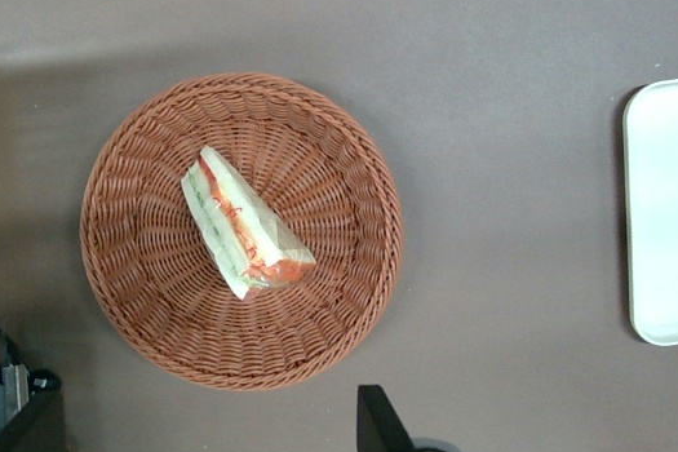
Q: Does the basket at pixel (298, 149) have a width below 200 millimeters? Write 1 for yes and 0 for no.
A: 0
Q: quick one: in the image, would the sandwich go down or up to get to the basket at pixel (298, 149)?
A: up
